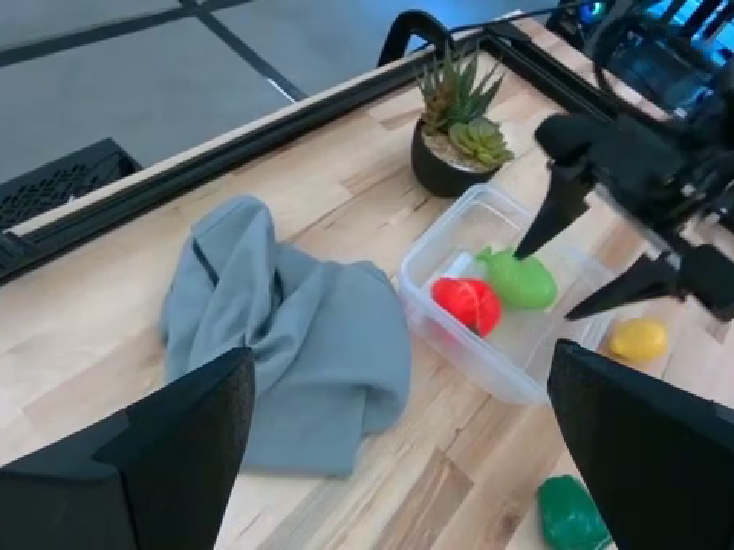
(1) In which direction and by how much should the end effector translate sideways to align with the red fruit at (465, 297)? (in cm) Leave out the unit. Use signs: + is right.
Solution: 8.3
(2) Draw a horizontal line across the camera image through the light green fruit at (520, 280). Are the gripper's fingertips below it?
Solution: yes
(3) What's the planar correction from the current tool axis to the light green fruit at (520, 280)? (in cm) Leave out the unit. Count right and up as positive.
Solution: (14.5, -10.3)
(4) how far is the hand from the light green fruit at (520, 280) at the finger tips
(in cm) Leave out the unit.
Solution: 38.4
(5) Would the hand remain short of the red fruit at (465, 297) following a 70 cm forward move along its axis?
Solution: no
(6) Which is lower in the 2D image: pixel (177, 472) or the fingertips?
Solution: pixel (177, 472)
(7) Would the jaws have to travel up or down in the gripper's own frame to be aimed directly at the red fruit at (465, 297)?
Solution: down
